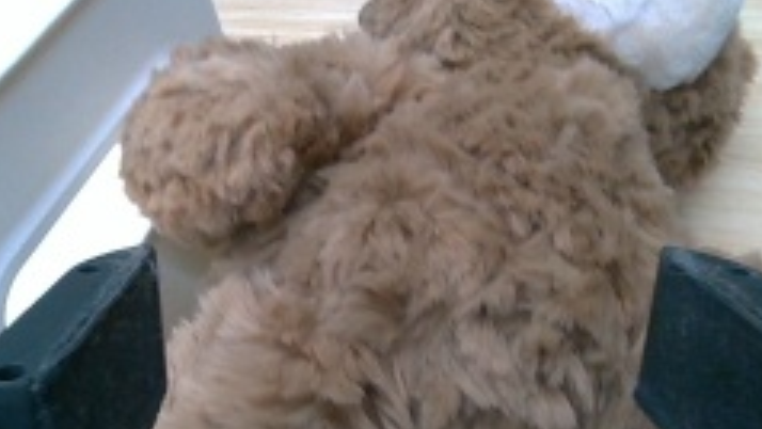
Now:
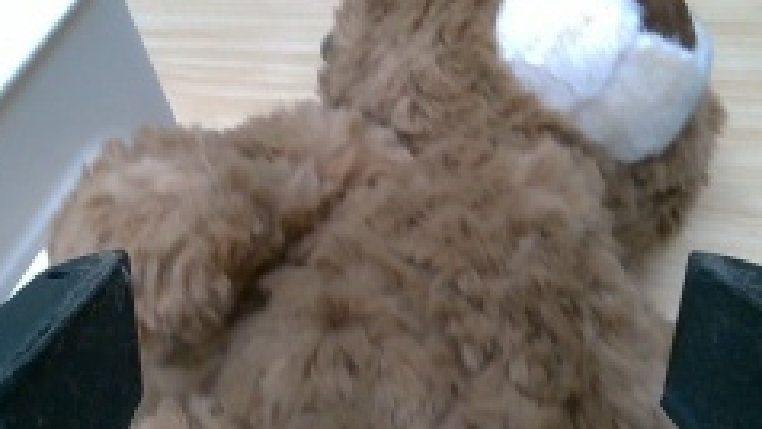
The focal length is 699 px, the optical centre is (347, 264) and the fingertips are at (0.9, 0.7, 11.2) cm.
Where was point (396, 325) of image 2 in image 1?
[447, 202]
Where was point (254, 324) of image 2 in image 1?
[312, 209]
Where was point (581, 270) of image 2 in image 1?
[619, 165]
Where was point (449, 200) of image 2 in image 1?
[495, 100]
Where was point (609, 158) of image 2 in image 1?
[644, 83]
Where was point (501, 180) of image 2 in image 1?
[542, 89]
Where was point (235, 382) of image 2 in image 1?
[296, 256]
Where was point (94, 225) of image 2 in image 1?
[168, 109]
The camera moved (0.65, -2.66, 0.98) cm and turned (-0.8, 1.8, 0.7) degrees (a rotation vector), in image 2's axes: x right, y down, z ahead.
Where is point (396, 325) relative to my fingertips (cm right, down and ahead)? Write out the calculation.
Match in image 1: (447, 202)
Lens distortion: small
With the camera's turn undone = (447, 202) rotated by (0.8, -1.8, -0.7) degrees = (424, 191)
Parallax in y = 191 − 325 = -134 px
Pixels from centre = 191 − 264 = -73 px
Depth = (focal length × move down − pixels from centre × move ahead) / parallax = (699 × (-2.66) − (-73) × 0.98) / (-134) = (-1859.34 − (-71.54)) / (-134) = -1787.8 / (-134) = 13.3 cm
Right of the camera = (x − centre x) × depth / focal length = (396 − 347) × 13.3 / 699 = 0.9 cm
Down from the camera = (y − centre y) × depth / focal length = (325 − 264) × 13.3 / 699 = 1.2 cm
Offset = (right, down, depth) − fingertips = (0.9, 1.2, 13.3) − (0.9, 0.7, 11.2) = (0.0, 0.5, 2.1) cm
Would the fingertips close on that exact spot? no
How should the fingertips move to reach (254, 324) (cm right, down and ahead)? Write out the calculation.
Match in image 1: (312, 209)
Lens distortion: small
With the camera's turn undone = (312, 209) rotated by (0.8, -1.8, -0.7) degrees = (289, 200)
Parallax in y = 200 − 324 = -124 px
Pixels from centre = 200 − 264 = -64 px
Depth = (focal length × move down − pixels from centre × move ahead) / parallax = (699 × (-2.66) − (-64) × 0.98) / (-124) = (-1859.34 − (-62.72)) / (-124) = -1796.62 / (-124) = 14.5 cm
Right of the camera = (x − centre x) × depth / focal length = (254 − 347) × 14.5 / 699 = -1.9 cm
Down from the camera = (y − centre y) × depth / focal length = (324 − 264) × 14.5 / 699 = 1.2 cm
Offset = (right, down, depth) − fingertips = (-1.9, 1.2, 14.5) − (0.9, 0.7, 11.2) = (-2.8, 0.5, 3.3) cm
Would the fingertips close on that exact spot? no
